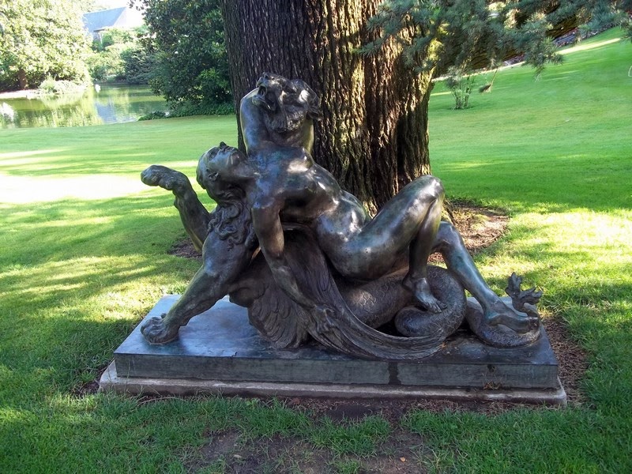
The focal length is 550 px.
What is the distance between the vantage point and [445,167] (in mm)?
10664

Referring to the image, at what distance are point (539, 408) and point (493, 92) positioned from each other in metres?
25.7

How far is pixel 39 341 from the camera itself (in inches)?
171

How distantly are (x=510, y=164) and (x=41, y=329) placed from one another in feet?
28.7

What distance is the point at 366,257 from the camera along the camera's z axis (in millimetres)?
3209

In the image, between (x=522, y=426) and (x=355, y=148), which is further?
(x=355, y=148)

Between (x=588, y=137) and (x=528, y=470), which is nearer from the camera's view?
(x=528, y=470)

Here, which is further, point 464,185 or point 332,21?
point 464,185

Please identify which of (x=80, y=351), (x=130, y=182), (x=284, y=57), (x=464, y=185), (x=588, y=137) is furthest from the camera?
(x=588, y=137)

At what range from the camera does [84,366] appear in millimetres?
3951

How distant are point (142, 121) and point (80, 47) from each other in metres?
22.2

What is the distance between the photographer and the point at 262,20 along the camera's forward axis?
16.0 ft

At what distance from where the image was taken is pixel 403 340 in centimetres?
332

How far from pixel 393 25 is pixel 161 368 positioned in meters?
2.93

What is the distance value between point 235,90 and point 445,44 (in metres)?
2.13

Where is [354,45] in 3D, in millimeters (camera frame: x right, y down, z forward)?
(347, -1733, 4973)

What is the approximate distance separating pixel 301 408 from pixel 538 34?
2782 millimetres

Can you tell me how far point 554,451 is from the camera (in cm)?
285

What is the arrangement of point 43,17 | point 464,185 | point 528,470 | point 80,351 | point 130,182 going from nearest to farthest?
point 528,470, point 80,351, point 464,185, point 130,182, point 43,17

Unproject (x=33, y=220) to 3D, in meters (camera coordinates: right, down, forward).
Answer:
(-4.52, -0.26, 8.79)

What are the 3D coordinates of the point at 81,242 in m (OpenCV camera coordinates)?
(-3.14, 0.07, 7.38)

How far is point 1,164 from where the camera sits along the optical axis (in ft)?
49.0

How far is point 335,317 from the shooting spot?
331 cm
